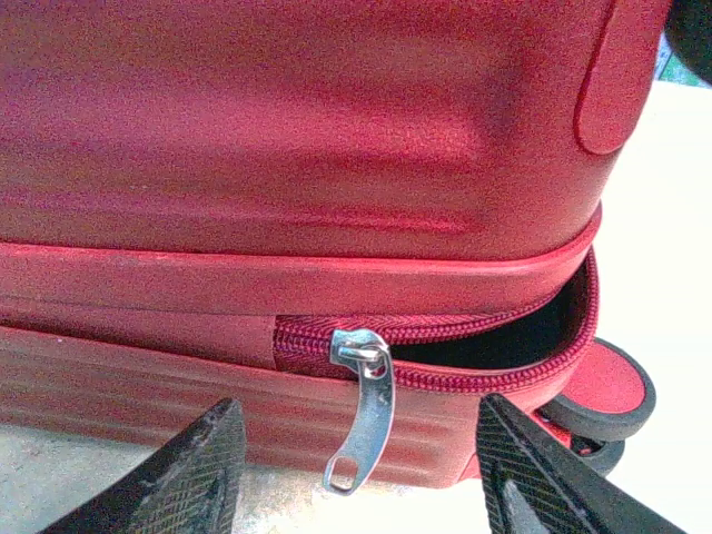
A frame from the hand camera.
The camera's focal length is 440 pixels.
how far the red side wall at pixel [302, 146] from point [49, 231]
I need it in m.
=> 0.078 metres or so.
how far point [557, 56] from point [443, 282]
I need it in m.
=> 0.057 metres or so.
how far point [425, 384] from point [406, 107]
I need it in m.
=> 0.078 metres or so.
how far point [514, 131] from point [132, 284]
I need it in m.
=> 0.108 metres or so.
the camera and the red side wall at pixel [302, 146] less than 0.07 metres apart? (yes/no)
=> No
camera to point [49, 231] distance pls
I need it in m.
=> It's about 0.119 metres away.
